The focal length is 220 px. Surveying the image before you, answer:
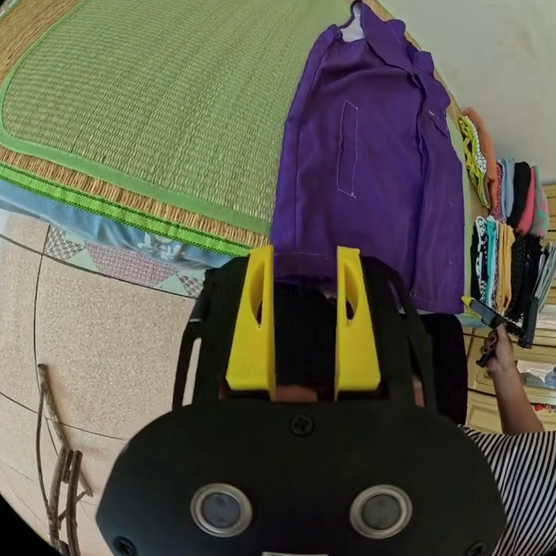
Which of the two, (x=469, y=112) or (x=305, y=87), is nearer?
(x=305, y=87)

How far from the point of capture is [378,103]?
339 millimetres

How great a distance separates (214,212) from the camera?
0.770 feet

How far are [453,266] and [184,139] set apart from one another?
2.197 ft

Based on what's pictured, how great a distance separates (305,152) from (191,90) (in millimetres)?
178

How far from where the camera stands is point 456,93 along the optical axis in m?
0.638

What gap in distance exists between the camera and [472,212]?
2.299 ft

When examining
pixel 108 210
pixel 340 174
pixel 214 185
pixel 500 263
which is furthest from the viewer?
pixel 500 263

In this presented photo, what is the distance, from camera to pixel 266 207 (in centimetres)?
26.5

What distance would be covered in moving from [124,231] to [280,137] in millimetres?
235

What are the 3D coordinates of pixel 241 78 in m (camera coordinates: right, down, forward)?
(-0.061, -0.282, 0.238)

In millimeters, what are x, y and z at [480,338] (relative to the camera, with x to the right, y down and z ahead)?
(1500, 504, 1197)

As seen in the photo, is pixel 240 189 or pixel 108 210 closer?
pixel 108 210

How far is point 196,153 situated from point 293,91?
202 mm

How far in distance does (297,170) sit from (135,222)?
0.674ft

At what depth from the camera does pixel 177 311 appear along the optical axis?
0.843 m

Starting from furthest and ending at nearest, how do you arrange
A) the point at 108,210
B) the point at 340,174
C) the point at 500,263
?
the point at 500,263, the point at 340,174, the point at 108,210

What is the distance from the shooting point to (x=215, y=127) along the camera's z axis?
0.756ft

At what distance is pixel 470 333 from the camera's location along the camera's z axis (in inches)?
50.37

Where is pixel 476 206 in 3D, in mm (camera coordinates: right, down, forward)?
(945, -327, 751)

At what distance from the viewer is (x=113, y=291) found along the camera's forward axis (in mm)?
718

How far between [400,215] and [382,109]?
23.7cm

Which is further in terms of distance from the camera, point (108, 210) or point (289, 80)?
point (289, 80)
